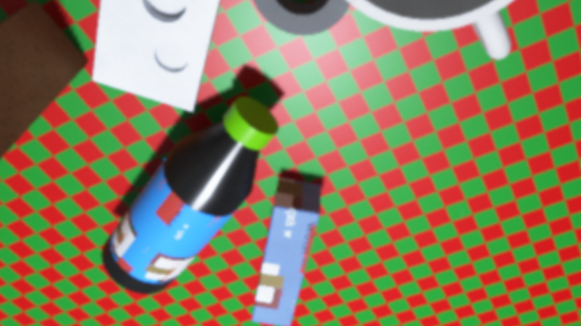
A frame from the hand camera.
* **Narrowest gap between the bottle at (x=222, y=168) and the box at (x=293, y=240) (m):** 0.017
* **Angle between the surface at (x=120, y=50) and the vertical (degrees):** 90
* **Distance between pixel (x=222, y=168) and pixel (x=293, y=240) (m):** 0.082
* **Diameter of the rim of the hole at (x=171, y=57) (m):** 0.020
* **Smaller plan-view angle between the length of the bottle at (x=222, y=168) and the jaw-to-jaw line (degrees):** 51
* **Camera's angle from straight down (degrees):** 36
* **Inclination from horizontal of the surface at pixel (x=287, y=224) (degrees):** 0
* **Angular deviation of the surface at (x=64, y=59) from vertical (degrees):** 0
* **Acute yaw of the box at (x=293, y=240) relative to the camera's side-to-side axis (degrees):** 81
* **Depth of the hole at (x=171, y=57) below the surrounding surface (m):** 0.004
